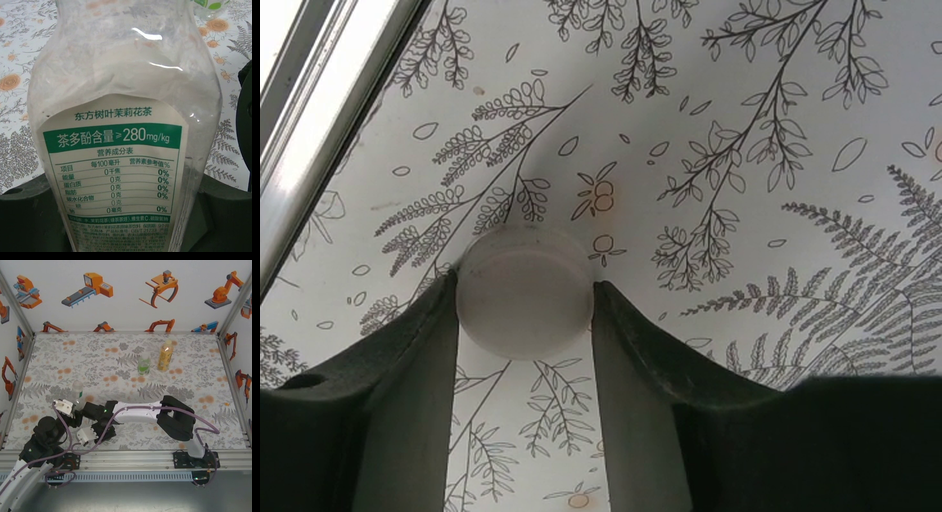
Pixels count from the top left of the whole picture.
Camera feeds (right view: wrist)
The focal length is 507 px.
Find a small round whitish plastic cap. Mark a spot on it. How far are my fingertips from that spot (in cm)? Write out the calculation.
Where the fingertips would meet: pixel (527, 289), depth ≈ 14.9 cm
Small round whitish plastic cap: pixel (521, 267), depth ≈ 13.4 cm
Ahead = object depth − fingertip depth = 13.4 − 14.9 = -1.5 cm
Right of the fingertips ≈ -0.1 cm
Down from the fingertips ≈ -0.8 cm
Total distance = √(ahead² + right² + down²) = √((-1.5)² + (-0.1)² + (-0.8)²) = 1.7 cm
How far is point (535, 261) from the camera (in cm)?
13.4
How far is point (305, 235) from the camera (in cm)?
14.3
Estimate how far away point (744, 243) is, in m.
0.144
